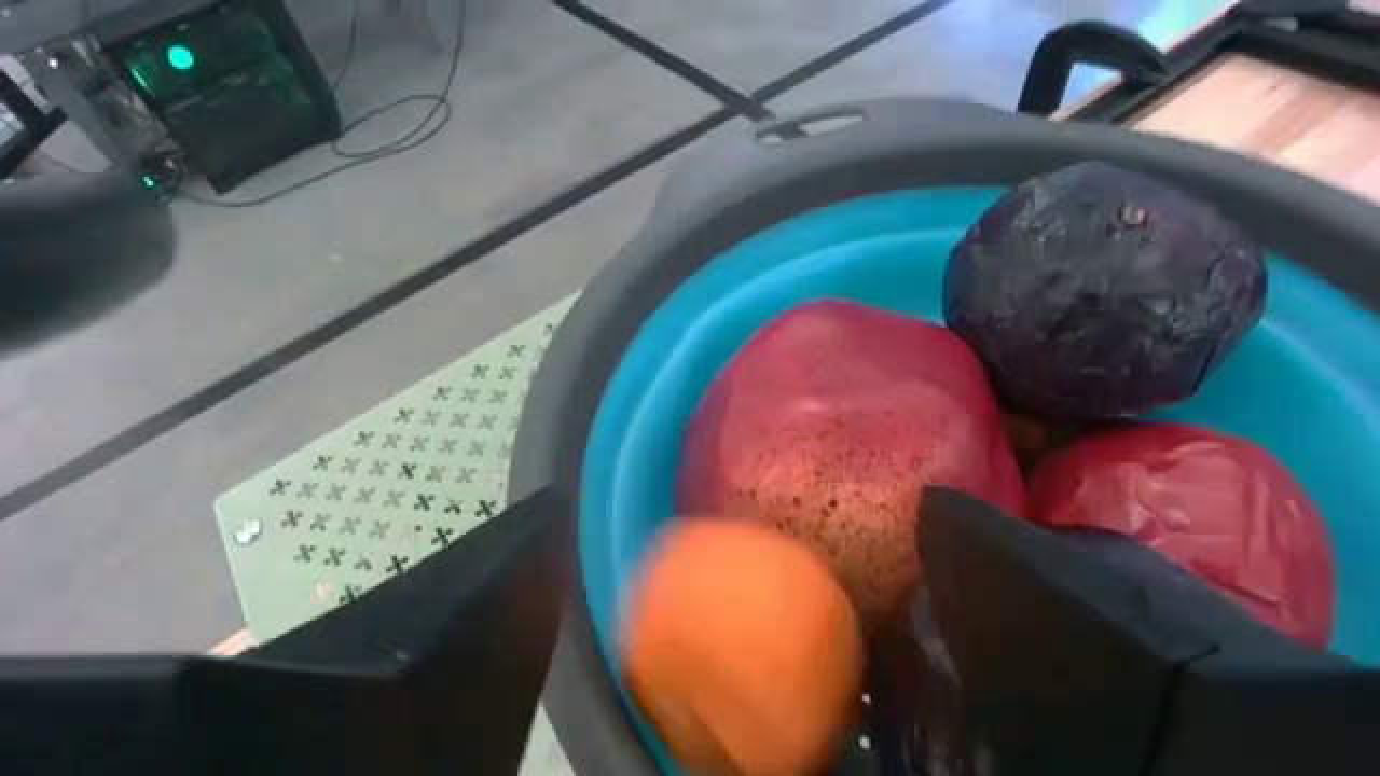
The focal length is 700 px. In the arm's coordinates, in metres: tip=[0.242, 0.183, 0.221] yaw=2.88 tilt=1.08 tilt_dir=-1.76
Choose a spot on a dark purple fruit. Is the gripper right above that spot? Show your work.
Dark purple fruit: at (1105, 276)
Spot straight below the gripper: (765, 562)
Offset right in the image ≈ 0.078 m
Offset up in the image ≈ 0.060 m
Image right, in the arm's axes = (cos(yaw), sin(yaw)) = (cos(2.88), sin(2.88)) = (-0.966, 0.259)
Image up, in the arm's axes = (-sin(yaw), cos(yaw)) = (-0.259, -0.966)
Move = offset right × image right + offset up × image up = 0.078 × (-0.966, 0.259) + 0.060 × (-0.259, -0.966) = (-0.091, -0.038) m
Goal = tip + move = (0.242, 0.183) + (-0.091, -0.038) = (0.151, 0.145) m
Distance to move = √((-0.091)² + (-0.038)²) = 0.099 m
Lined up (within 0.02 m)? 0.099 ≥ 0.02, so no
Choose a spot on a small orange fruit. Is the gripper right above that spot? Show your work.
Small orange fruit: at (740, 621)
Spot straight below the gripper: (765, 562)
Offset right in the image ≈ -0.005 m
Offset up in the image ≈ -0.011 m
Image right, in the arm's axes = (cos(yaw), sin(yaw)) = (cos(2.88), sin(2.88)) = (-0.966, 0.259)
Image up, in the arm's axes = (-sin(yaw), cos(yaw)) = (-0.259, -0.966)
Move = offset right × image right + offset up × image up = -0.005 × (-0.966, 0.259) + (-0.011) × (-0.259, -0.966) = (0.008, 0.009) m
Goal = tip + move = (0.242, 0.183) + (0.008, 0.009) = (0.250, 0.192) m
Distance to move = √(0.008² + 0.009²) = 0.012 m
Lined up (within 0.02 m)? 0.012 < 0.02, so yes
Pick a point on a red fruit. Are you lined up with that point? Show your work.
Red fruit: at (1176, 486)
Spot straight below the gripper: (765, 562)
Offset right in the image ≈ 0.084 m
Offset up in the image ≈ 0.022 m
Image right, in the arm's axes = (cos(yaw), sin(yaw)) = (cos(2.88), sin(2.88)) = (-0.966, 0.259)
Image up, in the arm's axes = (-sin(yaw), cos(yaw)) = (-0.259, -0.966)
Move = offset right × image right + offset up × image up = 0.084 × (-0.966, 0.259) + 0.022 × (-0.259, -0.966) = (-0.087, 0.001) m
Goal = tip + move = (0.242, 0.183) + (-0.087, 0.001) = (0.155, 0.184) m
Distance to move = √((-0.087)² + 0.001²) = 0.087 m
Lined up (within 0.02 m)? 0.087 ≥ 0.02, so no
